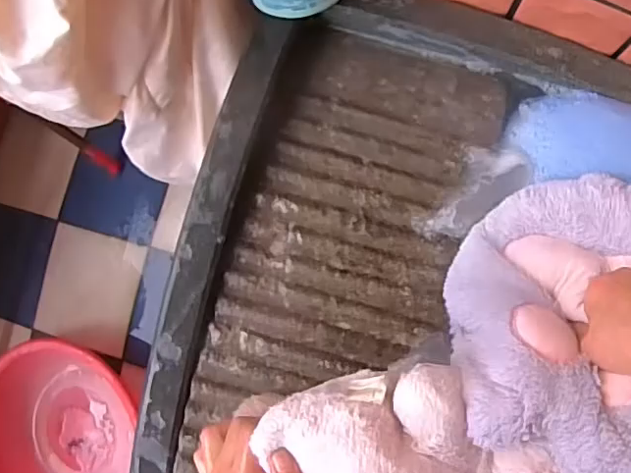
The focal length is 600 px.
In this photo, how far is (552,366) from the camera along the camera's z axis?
1.244ft

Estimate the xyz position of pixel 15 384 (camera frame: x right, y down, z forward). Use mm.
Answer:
(-623, 261, 1087)

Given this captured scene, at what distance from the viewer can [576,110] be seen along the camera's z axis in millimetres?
480

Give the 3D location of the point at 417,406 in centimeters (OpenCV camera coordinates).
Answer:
(6.5, 11.0, 37.8)

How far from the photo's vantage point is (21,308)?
1218mm

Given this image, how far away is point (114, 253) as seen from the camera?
1.317m

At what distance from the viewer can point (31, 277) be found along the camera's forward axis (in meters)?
1.242

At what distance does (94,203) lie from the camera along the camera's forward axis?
128.6cm

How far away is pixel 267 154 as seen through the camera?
1.721ft

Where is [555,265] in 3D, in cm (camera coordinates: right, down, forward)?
(18.1, 2.0, 43.3)

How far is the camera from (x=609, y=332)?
0.375 metres

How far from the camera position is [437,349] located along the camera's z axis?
47.3cm
